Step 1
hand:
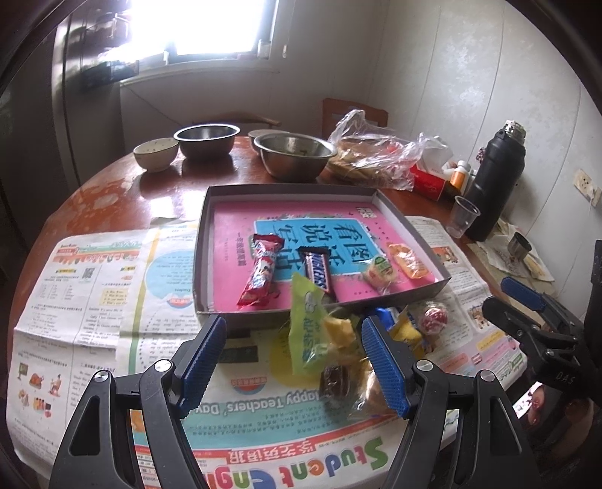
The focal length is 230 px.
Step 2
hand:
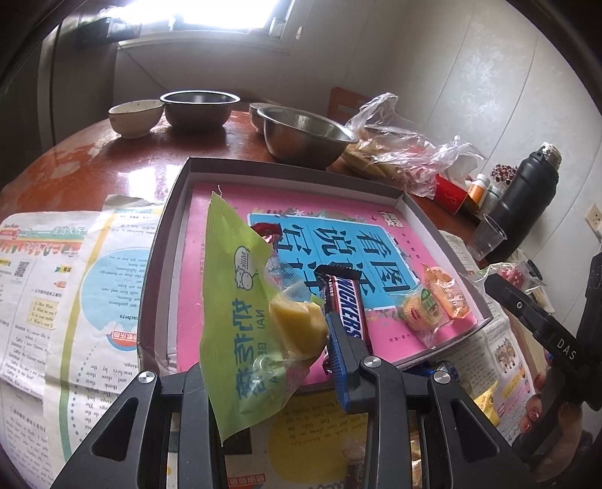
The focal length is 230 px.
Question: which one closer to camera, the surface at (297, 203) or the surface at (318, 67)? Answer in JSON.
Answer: {"answer": "surface at (297, 203)"}

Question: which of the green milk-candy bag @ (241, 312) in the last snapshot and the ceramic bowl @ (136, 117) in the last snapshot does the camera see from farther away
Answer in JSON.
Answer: {"answer": "ceramic bowl"}

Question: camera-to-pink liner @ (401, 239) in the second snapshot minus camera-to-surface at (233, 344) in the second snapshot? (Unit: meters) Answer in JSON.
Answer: {"answer_m": 0.200}

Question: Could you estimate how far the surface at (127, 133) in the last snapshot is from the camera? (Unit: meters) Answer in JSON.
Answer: {"answer_m": 0.283}

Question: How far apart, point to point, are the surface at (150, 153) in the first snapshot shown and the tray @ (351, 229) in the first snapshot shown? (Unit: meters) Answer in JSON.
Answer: {"answer_m": 0.423}

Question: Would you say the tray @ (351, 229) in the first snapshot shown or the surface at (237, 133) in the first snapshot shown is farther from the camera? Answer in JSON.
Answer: {"answer": "surface at (237, 133) in the first snapshot shown"}

